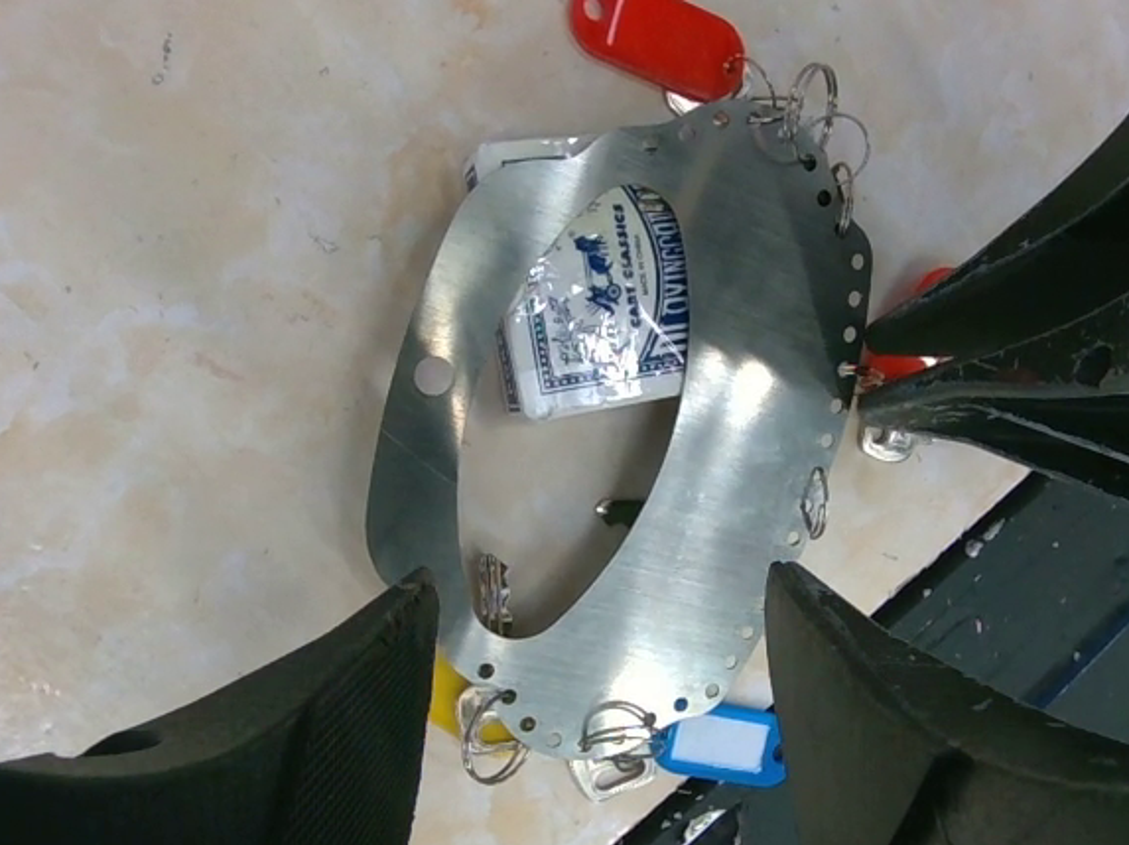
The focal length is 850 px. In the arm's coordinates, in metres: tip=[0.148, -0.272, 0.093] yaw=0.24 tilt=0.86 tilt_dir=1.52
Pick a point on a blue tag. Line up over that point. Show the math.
Blue tag: at (718, 743)
Spot straight below the gripper: (510, 530)
Gap right in the picture ≈ 0.061 m
Gap up in the picture ≈ -0.064 m
Picture right, in the arm's axes = (cos(yaw), sin(yaw)) = (cos(0.24), sin(0.24)) = (0.971, 0.238)
Picture up, in the arm's axes = (-sin(yaw), cos(yaw)) = (-0.238, 0.971)
Move = gap right × picture right + gap up × picture up = 0.061 × (0.971, 0.238) + (-0.064) × (-0.238, 0.971) = (0.074, -0.048) m
New position = tip + move = (0.148, -0.272) + (0.074, -0.048) = (0.222, -0.320) m
Distance to move = √(0.074² + (-0.048)²) = 0.088 m
Lined up before the move (within 0.02 m)? 0.088 ≥ 0.02, so no
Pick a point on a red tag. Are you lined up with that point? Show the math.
Red tag: at (664, 40)
Spot straight below the gripper: (510, 530)
Gap right in the picture ≈ 0.038 m
Gap up in the picture ≈ 0.128 m
Picture right, in the arm's axes = (cos(yaw), sin(yaw)) = (cos(0.24), sin(0.24)) = (0.971, 0.238)
Picture up, in the arm's axes = (-sin(yaw), cos(yaw)) = (-0.238, 0.971)
Move = gap right × picture right + gap up × picture up = 0.038 × (0.971, 0.238) + 0.128 × (-0.238, 0.971) = (0.006, 0.133) m
New position = tip + move = (0.148, -0.272) + (0.006, 0.133) = (0.154, -0.139) m
Distance to move = √(0.006² + 0.133²) = 0.133 m
Lined up (within 0.02 m)? 0.133 ≥ 0.02, so no
